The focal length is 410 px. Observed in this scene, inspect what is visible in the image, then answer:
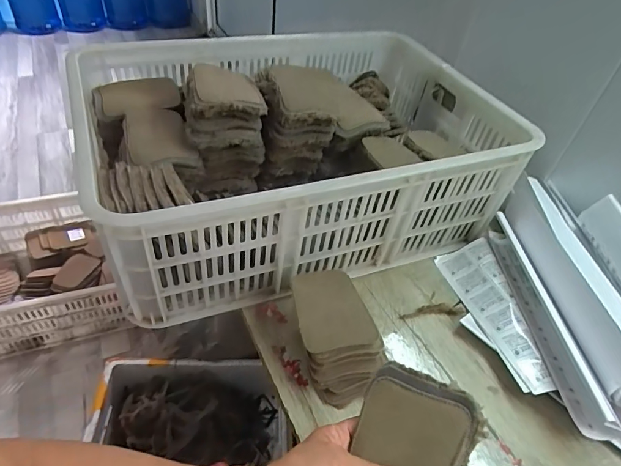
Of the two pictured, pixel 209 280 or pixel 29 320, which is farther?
pixel 29 320

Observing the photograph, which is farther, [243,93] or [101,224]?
[243,93]

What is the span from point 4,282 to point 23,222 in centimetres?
21.8

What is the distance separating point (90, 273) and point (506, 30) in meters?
1.233

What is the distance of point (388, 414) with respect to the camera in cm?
36.4

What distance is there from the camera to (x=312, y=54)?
33.10 inches

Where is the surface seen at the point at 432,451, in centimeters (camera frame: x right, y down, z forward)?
(10.1, 18.2, 33.4)

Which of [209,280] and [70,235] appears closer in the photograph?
[209,280]

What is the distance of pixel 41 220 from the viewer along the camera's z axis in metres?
1.307

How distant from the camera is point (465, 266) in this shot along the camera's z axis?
669 mm

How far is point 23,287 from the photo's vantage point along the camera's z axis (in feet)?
3.766

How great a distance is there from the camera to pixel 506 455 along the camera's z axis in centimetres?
46.6

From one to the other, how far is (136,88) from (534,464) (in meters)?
0.763

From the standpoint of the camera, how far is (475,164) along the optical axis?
561 millimetres

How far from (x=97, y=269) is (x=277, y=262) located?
2.906 feet

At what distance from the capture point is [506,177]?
0.634m

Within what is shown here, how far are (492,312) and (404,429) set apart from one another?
0.310 metres

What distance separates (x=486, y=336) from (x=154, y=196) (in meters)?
0.470

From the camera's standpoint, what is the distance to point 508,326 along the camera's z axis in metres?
0.573

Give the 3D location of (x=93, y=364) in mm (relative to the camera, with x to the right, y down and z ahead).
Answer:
(-588, 357, 1063)

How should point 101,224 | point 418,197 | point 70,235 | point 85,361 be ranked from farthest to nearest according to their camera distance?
1. point 70,235
2. point 85,361
3. point 418,197
4. point 101,224

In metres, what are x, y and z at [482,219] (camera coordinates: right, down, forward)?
(0.279, -0.020, 0.693)

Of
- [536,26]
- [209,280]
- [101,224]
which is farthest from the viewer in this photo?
[536,26]
